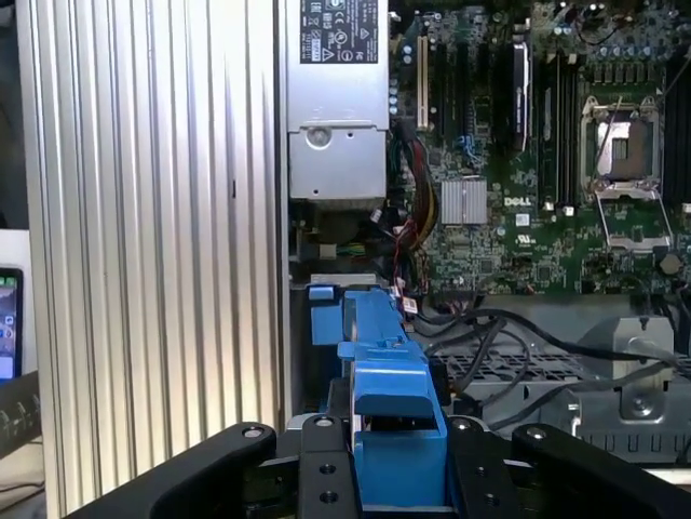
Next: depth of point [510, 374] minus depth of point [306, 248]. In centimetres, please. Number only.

5.7

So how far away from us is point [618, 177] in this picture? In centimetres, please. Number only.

42.4

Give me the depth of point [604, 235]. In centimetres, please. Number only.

43.0

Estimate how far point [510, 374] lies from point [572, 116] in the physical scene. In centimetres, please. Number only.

26.1

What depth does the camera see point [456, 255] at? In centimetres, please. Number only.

43.7

